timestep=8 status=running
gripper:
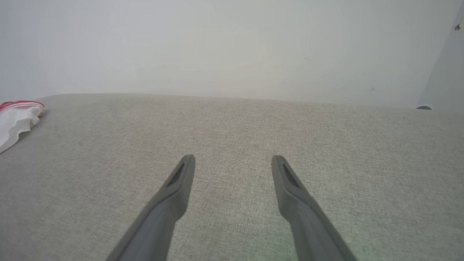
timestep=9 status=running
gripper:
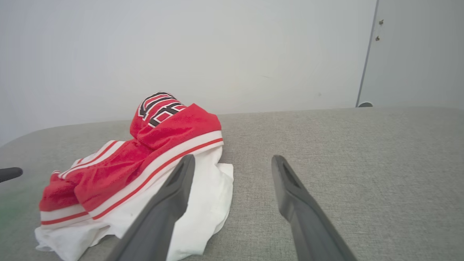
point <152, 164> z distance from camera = 205 mm.
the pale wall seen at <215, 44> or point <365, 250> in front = Point <365, 250>.
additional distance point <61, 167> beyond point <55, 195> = 135 mm.
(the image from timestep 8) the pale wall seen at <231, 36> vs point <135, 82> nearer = The pale wall seen at <231, 36>.
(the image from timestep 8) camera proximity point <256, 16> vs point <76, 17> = Point <256, 16>.
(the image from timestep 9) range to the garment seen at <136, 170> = 207 mm.
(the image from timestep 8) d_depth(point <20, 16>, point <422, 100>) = 117 mm.
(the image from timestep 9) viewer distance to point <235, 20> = 466 mm.
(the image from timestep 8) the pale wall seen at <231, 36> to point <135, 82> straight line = 328 mm.
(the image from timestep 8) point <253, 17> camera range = 412 mm.
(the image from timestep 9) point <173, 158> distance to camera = 206 mm.
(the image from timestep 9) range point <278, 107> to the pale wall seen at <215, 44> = 244 mm.
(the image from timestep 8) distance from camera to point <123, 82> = 591 mm.
